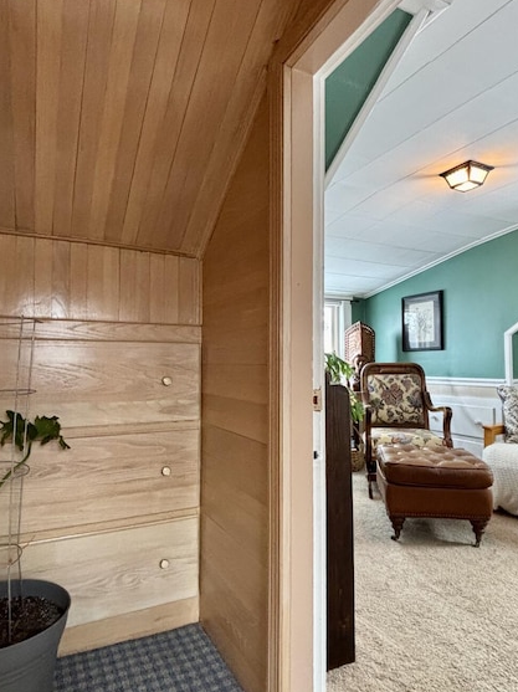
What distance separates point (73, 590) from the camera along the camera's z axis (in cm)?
168

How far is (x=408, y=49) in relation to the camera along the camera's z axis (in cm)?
190

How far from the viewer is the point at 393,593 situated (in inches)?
85.5

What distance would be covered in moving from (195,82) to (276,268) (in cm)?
66

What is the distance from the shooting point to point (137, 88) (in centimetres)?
138

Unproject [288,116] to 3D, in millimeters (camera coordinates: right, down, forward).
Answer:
(88, -694, 1337)

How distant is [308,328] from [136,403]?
904 millimetres

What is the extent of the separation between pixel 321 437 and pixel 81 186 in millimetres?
1241

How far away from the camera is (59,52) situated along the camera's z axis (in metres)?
1.25

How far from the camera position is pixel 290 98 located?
1343mm

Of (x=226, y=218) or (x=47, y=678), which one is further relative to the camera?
(x=226, y=218)

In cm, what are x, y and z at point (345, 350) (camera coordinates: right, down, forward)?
(120, 8, 610)

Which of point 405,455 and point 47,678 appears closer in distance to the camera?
point 47,678

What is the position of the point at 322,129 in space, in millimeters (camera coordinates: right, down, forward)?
(198, -684, 1403)

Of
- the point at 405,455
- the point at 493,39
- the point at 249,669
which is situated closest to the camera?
the point at 249,669

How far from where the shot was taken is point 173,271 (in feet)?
6.39

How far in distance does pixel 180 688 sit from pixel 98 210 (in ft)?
5.83

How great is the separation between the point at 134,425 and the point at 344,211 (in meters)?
2.65

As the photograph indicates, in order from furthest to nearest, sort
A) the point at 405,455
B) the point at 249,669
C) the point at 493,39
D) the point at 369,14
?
the point at 405,455
the point at 493,39
the point at 249,669
the point at 369,14

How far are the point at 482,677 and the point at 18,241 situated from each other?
7.81ft

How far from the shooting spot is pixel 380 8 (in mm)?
1129

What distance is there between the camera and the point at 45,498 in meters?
1.66

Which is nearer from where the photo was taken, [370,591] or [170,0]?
[170,0]
